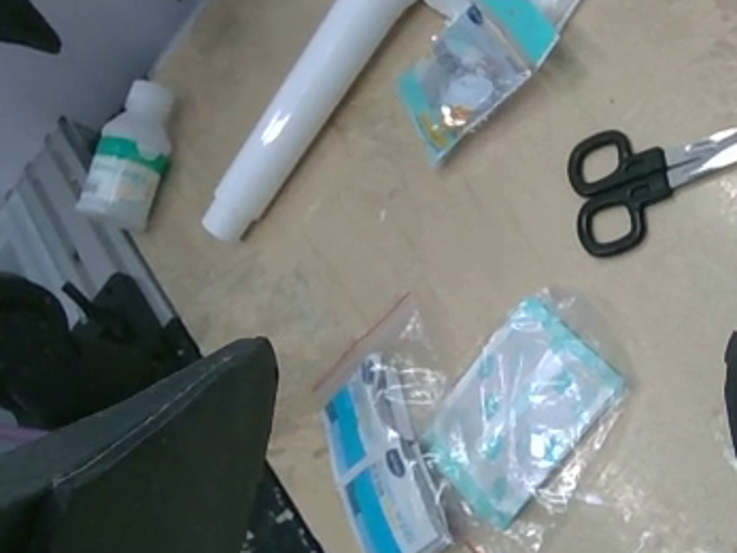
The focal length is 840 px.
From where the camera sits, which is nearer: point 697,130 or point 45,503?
point 45,503

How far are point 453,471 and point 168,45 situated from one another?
0.478 metres

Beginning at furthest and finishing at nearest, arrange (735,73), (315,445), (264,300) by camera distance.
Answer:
1. (264,300)
2. (315,445)
3. (735,73)

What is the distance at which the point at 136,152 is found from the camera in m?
0.590

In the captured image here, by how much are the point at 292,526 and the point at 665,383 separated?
212mm

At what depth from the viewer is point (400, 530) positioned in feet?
1.270

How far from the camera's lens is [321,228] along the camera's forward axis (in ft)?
1.637

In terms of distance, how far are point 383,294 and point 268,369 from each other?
302 millimetres

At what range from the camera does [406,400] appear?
16.34 inches

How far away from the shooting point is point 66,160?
2.318 feet

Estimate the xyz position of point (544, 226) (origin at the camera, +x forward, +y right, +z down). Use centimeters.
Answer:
(39.7, 8.5, -2.4)

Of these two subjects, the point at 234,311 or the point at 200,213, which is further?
the point at 200,213

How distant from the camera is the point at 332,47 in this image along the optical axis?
488 mm

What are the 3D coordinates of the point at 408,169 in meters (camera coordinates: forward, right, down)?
(0.467, 0.023, -0.060)

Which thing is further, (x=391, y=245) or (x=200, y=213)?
(x=200, y=213)

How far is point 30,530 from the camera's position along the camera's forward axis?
8.0 cm

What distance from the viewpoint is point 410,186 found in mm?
462

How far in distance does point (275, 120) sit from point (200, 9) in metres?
0.203

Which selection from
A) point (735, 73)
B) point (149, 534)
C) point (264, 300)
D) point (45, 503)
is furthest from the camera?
point (264, 300)

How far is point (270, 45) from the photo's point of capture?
1.919ft

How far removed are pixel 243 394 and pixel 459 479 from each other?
26.3 cm

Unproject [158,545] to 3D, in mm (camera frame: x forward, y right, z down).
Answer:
(105, -25, 32)

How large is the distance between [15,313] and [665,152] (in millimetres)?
328
